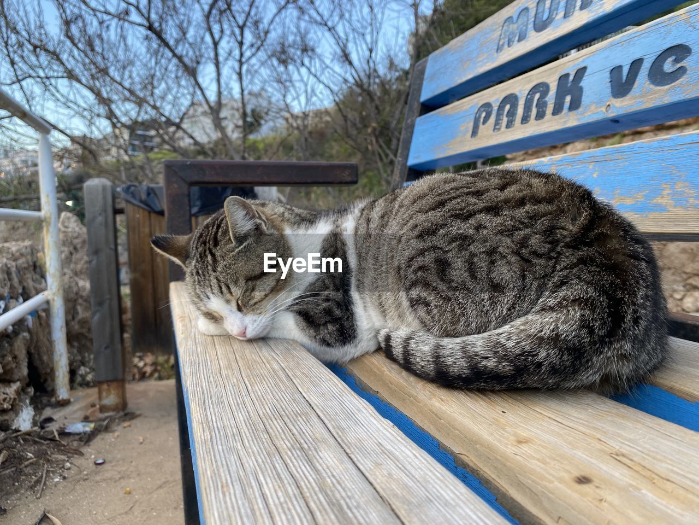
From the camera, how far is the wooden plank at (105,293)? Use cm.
Around 181 centimeters
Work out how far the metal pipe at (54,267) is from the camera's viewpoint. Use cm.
Around 165 centimeters
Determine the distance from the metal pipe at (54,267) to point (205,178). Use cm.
Around 72 centimeters
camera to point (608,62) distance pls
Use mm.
Around 993 millimeters
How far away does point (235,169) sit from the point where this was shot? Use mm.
Around 1303 millimeters
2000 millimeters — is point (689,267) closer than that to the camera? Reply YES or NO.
YES
